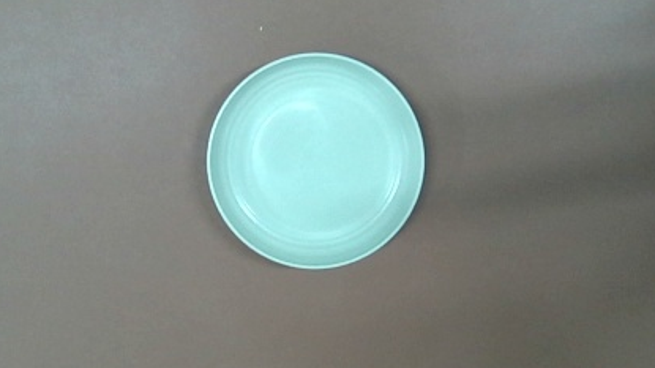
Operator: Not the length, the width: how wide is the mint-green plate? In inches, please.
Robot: 7.3
